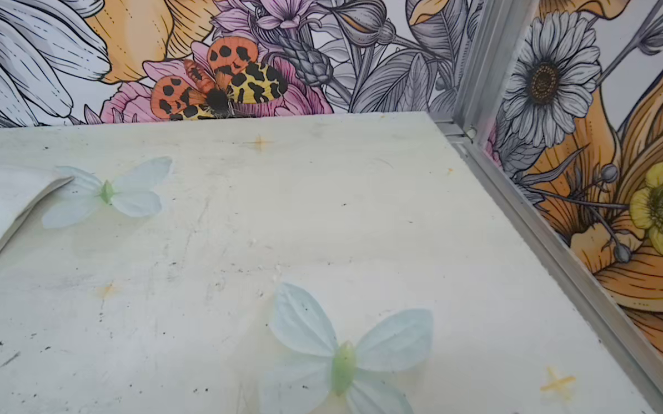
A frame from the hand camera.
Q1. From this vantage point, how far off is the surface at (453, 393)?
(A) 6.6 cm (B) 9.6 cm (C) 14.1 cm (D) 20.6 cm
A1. D

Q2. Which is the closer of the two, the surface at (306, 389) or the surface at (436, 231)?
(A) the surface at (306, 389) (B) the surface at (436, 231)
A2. A

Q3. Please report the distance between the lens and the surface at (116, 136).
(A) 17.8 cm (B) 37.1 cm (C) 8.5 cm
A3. B

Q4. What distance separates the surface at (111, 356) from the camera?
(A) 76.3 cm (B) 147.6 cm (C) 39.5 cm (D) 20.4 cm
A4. D

